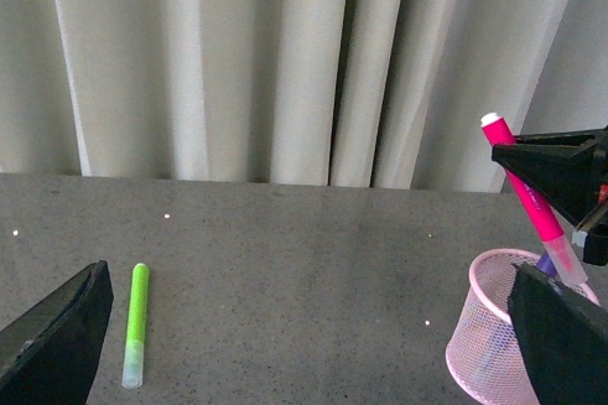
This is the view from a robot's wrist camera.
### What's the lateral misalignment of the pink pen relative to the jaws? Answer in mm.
137 mm to the right

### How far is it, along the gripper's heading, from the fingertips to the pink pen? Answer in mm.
205 mm

